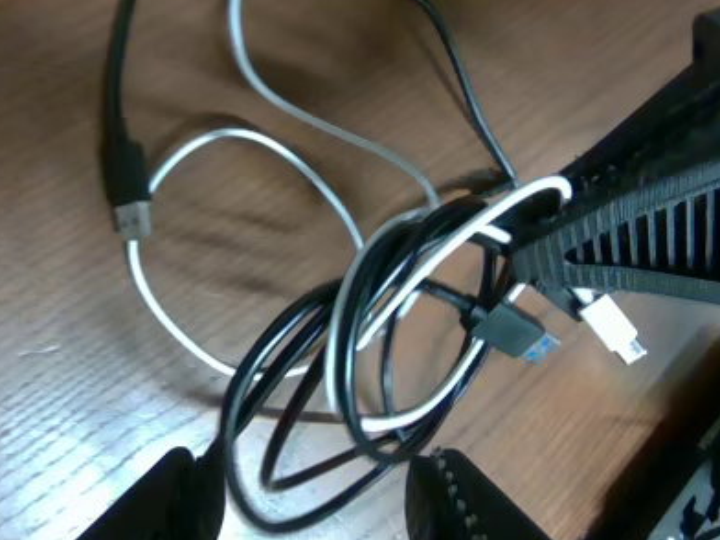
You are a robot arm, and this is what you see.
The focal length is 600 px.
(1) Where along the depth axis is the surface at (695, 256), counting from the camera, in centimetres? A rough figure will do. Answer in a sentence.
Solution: The surface at (695, 256) has a depth from the camera of 17 centimetres.
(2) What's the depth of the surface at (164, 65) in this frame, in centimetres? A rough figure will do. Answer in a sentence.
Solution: Measured from the camera, the surface at (164, 65) is 22 centimetres away.
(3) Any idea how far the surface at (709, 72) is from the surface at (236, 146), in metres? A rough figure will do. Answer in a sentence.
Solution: The surface at (709, 72) and the surface at (236, 146) are 0.16 metres apart.
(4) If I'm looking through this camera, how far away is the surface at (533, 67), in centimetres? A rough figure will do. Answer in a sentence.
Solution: The camera is separated from the surface at (533, 67) by 33 centimetres.
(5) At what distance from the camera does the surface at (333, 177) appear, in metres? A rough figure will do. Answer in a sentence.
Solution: Along the camera's viewing axis, the surface at (333, 177) is 0.26 metres out.
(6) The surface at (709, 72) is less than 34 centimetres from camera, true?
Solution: Yes
